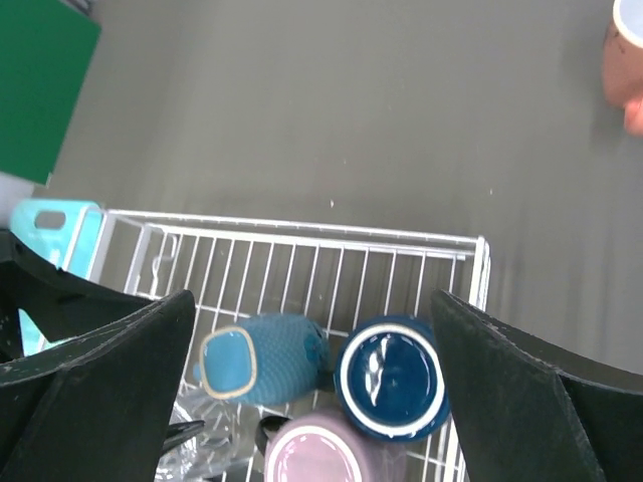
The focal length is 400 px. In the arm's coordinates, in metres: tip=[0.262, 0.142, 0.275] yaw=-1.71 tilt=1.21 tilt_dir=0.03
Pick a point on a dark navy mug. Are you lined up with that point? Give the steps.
Dark navy mug: pixel (389, 382)
Where the gripper would land if lowered straight down: (391, 327)
Error right in the picture ≈ -0.004 m
Error up in the picture ≈ -0.035 m
Picture right, in the arm's axes = (cos(yaw), sin(yaw)) = (cos(-1.71), sin(-1.71)) = (-0.139, -0.990)
Picture up, in the arm's axes = (-sin(yaw), cos(yaw)) = (0.990, -0.139)
Move = error right * picture right + error up * picture up = -0.004 * (-0.139, -0.990) + (-0.035) * (0.990, -0.139) = (-0.034, 0.009) m
New position = tip + move = (0.262, 0.142) + (-0.034, 0.009) = (0.228, 0.151) m
Distance to move = sqrt((-0.034)^2 + 0.009^2) = 0.035 m
Lined up (within 0.02 m)? 0.035 >= 0.02, so no
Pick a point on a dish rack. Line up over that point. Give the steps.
Dish rack: pixel (340, 275)
Where the gripper would land if lowered straight down: (391, 327)
Error right in the picture ≈ -0.083 m
Error up in the picture ≈ 0.069 m
Picture right, in the arm's axes = (cos(yaw), sin(yaw)) = (cos(-1.71), sin(-1.71)) = (-0.139, -0.990)
Picture up, in the arm's axes = (-sin(yaw), cos(yaw)) = (0.990, -0.139)
Move = error right * picture right + error up * picture up = -0.083 * (-0.139, -0.990) + 0.069 * (0.990, -0.139) = (0.080, 0.073) m
New position = tip + move = (0.262, 0.142) + (0.080, 0.073) = (0.342, 0.215) m
Distance to move = sqrt(0.080^2 + 0.073^2) = 0.108 m
Lined up before the move (within 0.02 m)? 0.108 >= 0.02, so no
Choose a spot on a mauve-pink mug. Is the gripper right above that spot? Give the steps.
Mauve-pink mug: pixel (317, 447)
Where the gripper would land if lowered straight down: (391, 327)
Error right in the picture ≈ -0.056 m
Error up in the picture ≈ -0.078 m
Picture right, in the arm's axes = (cos(yaw), sin(yaw)) = (cos(-1.71), sin(-1.71)) = (-0.139, -0.990)
Picture up, in the arm's axes = (-sin(yaw), cos(yaw)) = (0.990, -0.139)
Move = error right * picture right + error up * picture up = -0.056 * (-0.139, -0.990) + (-0.078) * (0.990, -0.139) = (-0.069, 0.066) m
New position = tip + move = (0.262, 0.142) + (-0.069, 0.066) = (0.193, 0.208) m
Distance to move = sqrt((-0.069)^2 + 0.066^2) = 0.095 m
Lined up (within 0.02 m)? 0.095 >= 0.02, so no
